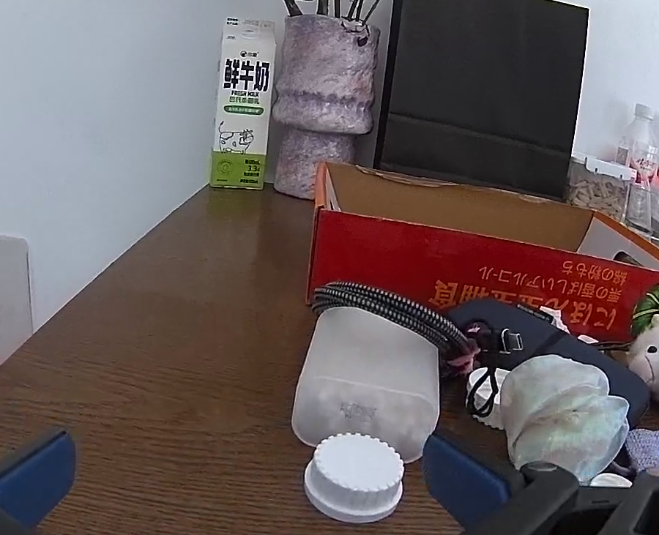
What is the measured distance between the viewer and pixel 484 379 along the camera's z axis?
0.269m

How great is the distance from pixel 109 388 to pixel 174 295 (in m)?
0.122

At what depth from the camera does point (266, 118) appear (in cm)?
68.4

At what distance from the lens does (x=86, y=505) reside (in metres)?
0.174

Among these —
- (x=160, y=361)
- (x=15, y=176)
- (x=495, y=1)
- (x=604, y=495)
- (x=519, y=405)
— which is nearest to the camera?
(x=604, y=495)

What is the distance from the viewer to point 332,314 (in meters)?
0.272

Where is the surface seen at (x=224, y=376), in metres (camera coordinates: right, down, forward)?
(-0.054, 0.057, 0.276)

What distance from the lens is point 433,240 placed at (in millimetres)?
356

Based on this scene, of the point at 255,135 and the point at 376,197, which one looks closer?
the point at 376,197

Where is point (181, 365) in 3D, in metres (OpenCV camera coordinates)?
(-0.078, 0.052, 0.280)

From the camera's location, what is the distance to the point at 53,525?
16.1 centimetres

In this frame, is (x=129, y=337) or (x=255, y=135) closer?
(x=129, y=337)

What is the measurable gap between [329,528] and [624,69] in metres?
0.812

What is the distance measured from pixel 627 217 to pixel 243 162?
0.530m

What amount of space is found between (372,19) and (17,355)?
0.649 meters

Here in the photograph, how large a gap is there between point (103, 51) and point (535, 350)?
744 millimetres

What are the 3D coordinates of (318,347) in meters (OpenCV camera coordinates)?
(-0.005, 0.035, 0.243)

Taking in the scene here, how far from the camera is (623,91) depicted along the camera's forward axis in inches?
28.73

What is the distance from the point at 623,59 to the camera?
2.344ft

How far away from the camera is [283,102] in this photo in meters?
0.662

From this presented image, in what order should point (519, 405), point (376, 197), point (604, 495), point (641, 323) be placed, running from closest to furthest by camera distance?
1. point (604, 495)
2. point (519, 405)
3. point (641, 323)
4. point (376, 197)

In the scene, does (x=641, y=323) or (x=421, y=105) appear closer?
(x=641, y=323)

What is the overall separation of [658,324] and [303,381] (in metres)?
0.261
